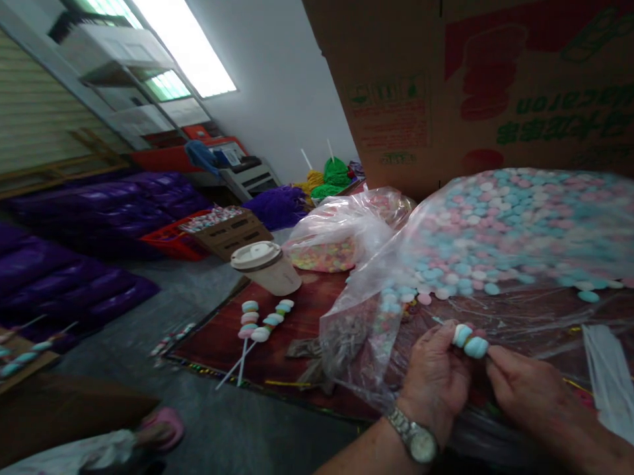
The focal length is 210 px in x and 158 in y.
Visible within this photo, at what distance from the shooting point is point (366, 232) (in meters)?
0.416

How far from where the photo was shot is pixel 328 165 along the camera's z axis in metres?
1.998

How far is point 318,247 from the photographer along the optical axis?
1.858 feet

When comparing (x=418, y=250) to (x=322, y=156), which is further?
(x=322, y=156)

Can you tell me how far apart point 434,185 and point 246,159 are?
91.39 inches

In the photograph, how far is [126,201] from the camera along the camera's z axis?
6.507 feet

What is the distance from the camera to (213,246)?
1.808 meters

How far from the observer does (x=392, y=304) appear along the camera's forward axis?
0.359m

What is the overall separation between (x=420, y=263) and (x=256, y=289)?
0.381 metres

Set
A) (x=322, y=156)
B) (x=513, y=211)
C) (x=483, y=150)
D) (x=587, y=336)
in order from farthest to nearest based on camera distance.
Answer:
(x=322, y=156) > (x=483, y=150) > (x=513, y=211) > (x=587, y=336)

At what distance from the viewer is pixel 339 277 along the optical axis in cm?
49.4

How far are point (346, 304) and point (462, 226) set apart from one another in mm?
307

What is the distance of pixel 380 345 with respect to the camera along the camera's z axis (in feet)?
1.014

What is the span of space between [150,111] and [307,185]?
1.269 metres

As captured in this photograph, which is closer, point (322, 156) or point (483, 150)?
point (483, 150)

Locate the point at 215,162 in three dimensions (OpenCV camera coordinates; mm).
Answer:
(-877, -915, 2318)

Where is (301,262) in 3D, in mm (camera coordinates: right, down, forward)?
(-33, 84, 571)

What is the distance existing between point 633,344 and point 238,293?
2.269 ft

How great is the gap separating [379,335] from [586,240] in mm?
453

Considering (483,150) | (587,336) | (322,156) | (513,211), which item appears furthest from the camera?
(322,156)

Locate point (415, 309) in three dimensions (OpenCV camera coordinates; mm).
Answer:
(172, 173, 345)

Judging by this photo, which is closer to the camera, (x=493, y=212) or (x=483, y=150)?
(x=493, y=212)

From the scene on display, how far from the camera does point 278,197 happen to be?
221.5cm
